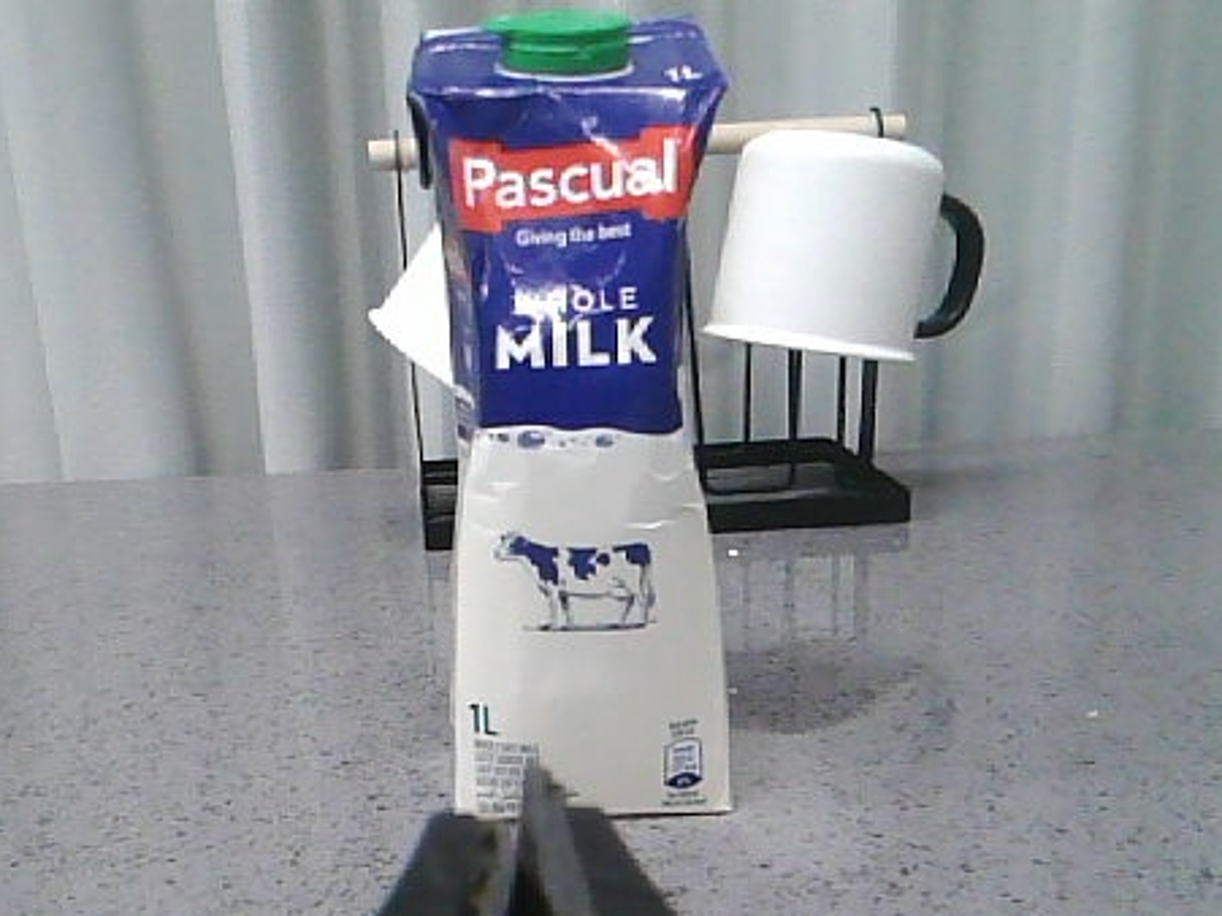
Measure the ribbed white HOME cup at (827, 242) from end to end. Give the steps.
Actual span ≈ 8.5 cm
Edges: (808, 347), (848, 134)
Apparent span = √((848 - 808)² + (347 - 134)²) = 217 px
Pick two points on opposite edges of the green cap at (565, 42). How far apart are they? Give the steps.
Actual span ≈ 2.8 cm
Edges: (502, 42), (627, 42)
Apparent span = 627 - 502 = 125 px
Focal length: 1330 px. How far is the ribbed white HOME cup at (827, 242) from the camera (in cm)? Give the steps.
Depth = focal length · actual span / apparent span = 1330 · 8.5 / 217 = 52.1 cm
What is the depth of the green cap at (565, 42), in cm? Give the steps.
Depth = focal length · actual span / apparent span = 1330 · 2.8 / 125 = 29.8 cm
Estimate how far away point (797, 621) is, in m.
0.497
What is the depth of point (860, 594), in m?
0.524
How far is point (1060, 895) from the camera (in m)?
0.312
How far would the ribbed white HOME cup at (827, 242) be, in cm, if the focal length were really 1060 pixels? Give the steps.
Depth = focal length · actual span / apparent span = 1060 · 8.5 / 217 = 41.5 cm
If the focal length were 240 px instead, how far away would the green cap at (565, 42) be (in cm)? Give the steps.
Depth = focal length · actual span / apparent span = 240 · 2.8 / 125 = 5.4 cm
